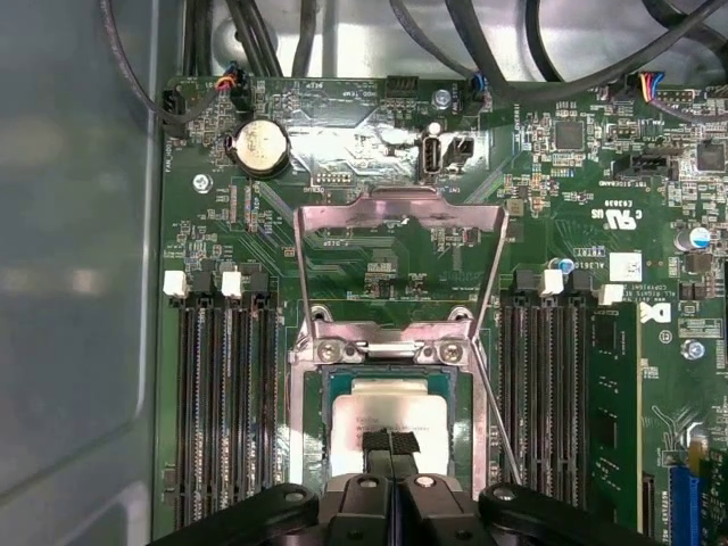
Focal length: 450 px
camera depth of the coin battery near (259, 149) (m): 0.174
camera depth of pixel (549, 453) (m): 0.174
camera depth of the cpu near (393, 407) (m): 0.168
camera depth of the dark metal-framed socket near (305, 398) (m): 0.174
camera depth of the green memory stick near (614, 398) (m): 0.155
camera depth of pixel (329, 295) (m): 0.178
